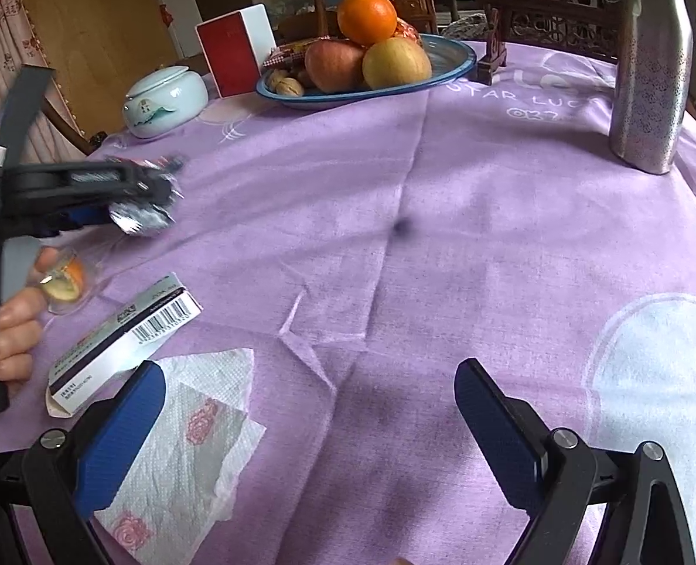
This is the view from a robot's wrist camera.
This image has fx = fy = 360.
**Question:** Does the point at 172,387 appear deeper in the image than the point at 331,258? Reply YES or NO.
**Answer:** NO.

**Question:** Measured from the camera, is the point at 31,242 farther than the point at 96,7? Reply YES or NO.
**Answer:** NO.

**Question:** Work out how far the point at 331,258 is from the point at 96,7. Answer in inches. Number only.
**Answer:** 94.1

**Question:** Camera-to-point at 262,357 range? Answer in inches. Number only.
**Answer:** 6.7

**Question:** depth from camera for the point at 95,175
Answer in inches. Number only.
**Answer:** 6.4

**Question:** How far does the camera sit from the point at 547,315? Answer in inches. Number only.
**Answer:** 6.1

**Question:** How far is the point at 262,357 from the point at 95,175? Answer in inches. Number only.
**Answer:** 5.6

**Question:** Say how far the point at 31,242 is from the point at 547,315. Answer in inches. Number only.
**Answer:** 11.3

